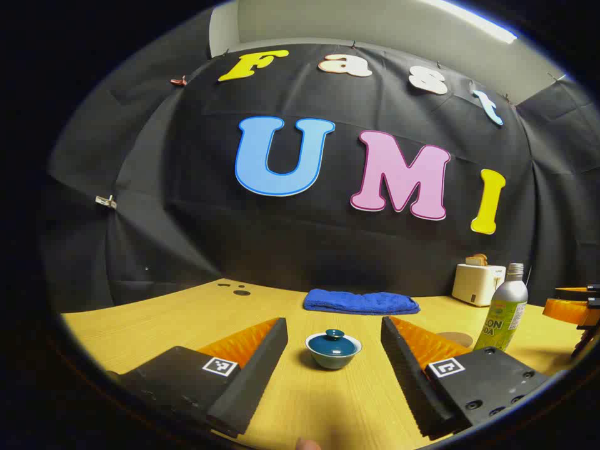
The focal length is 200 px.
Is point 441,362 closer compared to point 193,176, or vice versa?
point 441,362

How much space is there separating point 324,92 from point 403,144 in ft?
1.402

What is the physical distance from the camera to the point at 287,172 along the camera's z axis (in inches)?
27.64

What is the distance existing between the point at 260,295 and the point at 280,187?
422 millimetres

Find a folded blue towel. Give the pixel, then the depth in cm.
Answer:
(361, 302), 58.1 cm

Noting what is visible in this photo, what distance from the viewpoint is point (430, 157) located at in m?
0.661

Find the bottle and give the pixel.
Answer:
(504, 308)

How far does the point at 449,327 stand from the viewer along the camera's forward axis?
0.336 m

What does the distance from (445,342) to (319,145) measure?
29.17 inches

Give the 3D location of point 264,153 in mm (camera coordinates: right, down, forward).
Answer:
(-142, -294, 696)

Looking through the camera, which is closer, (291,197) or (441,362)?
(441,362)

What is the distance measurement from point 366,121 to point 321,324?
814 mm

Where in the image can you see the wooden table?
(142,328)

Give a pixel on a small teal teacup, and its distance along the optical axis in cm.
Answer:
(333, 351), 21.2 cm

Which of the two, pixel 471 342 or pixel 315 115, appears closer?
pixel 471 342

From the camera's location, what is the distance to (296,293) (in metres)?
0.719

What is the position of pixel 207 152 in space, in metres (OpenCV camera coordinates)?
(-0.394, -0.328, 0.717)

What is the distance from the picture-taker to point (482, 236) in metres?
0.634

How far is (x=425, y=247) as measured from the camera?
0.675 metres

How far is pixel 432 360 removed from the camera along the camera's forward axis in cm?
6.1

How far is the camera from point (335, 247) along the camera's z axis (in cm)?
70.7
